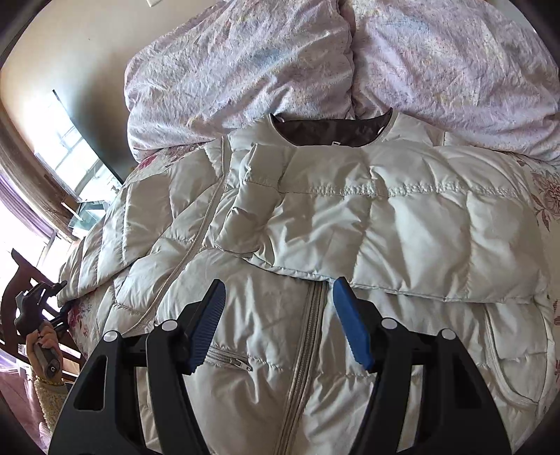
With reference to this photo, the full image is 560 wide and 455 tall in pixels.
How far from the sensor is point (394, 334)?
0.066m

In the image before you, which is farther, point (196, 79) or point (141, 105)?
point (141, 105)

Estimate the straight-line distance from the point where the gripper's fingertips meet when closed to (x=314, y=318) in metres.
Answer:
0.043

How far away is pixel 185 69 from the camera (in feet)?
1.143

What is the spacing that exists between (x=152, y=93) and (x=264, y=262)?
0.534 m

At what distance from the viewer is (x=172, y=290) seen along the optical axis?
0.193 meters

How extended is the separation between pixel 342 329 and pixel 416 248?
81mm

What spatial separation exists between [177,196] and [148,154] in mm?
346

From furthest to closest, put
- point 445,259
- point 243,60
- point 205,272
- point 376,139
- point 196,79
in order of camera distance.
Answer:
point 196,79 > point 243,60 > point 376,139 > point 205,272 > point 445,259

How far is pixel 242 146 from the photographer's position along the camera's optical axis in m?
0.318

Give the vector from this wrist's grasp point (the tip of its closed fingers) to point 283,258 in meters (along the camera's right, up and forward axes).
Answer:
(0.002, 0.010, 0.053)

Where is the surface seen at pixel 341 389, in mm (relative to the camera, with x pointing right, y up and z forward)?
(44, -113, 115)

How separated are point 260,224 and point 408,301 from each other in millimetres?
154

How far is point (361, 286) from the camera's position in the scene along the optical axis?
0.152m

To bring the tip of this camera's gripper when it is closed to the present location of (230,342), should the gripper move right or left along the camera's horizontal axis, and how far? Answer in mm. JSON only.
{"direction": "left", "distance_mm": 39}

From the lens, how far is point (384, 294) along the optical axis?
144 millimetres

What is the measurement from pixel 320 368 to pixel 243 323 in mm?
67

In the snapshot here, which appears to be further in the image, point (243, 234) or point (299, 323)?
point (243, 234)

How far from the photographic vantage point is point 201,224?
261 mm

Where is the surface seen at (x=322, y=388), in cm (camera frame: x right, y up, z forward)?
(3.0, -11.3, 11.9)

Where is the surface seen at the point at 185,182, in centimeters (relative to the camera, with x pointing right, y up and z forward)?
(-15.0, 7.1, 31.6)

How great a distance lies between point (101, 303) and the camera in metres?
0.232

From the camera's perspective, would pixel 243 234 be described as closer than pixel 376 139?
Yes

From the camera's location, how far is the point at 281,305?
0.514 feet

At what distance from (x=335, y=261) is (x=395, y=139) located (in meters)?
0.203

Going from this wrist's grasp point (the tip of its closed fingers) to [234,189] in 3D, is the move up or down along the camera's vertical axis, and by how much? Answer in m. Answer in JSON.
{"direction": "up", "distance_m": 0.087}

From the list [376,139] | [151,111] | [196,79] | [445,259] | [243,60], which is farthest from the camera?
[151,111]
